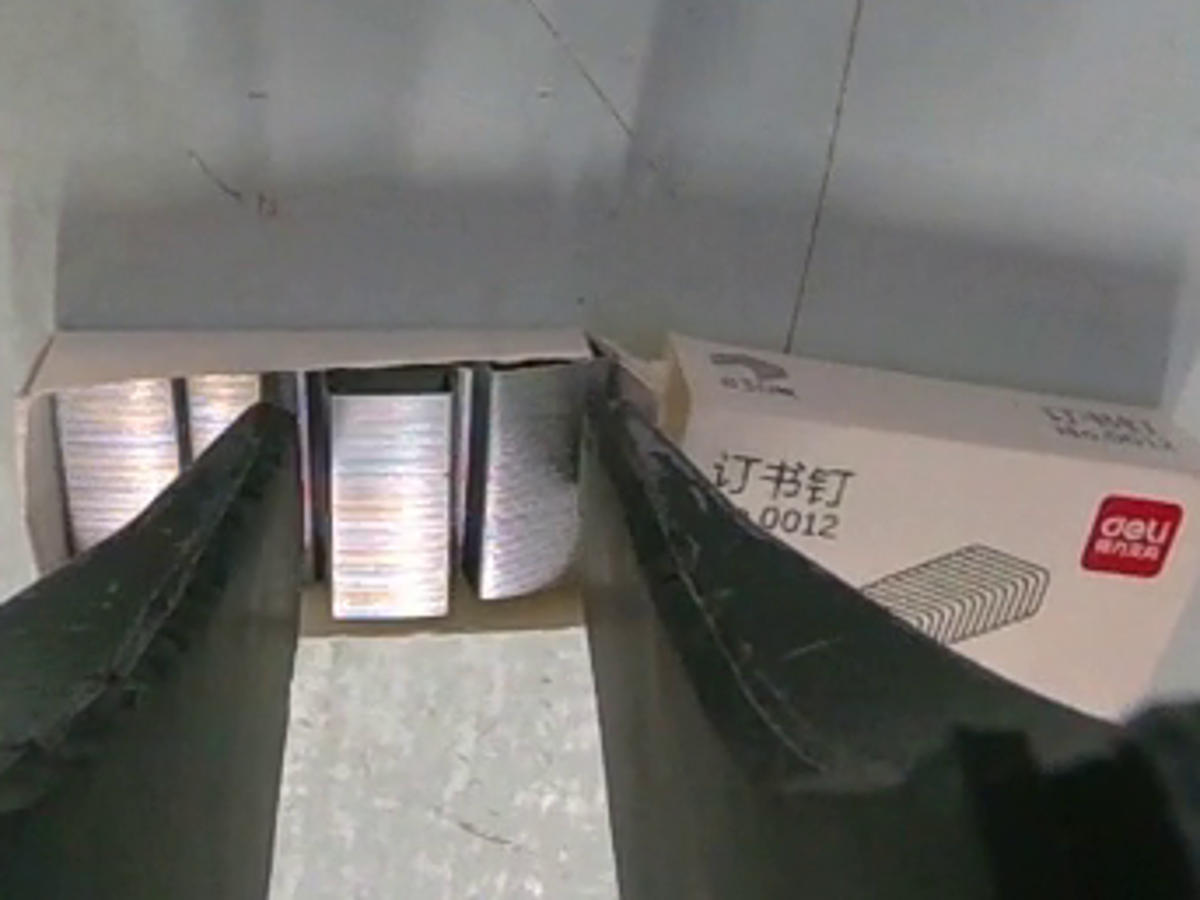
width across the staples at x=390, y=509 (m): 0.012
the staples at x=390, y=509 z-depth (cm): 15.0
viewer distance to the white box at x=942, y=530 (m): 0.149
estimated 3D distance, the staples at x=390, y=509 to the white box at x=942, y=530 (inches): 2.2
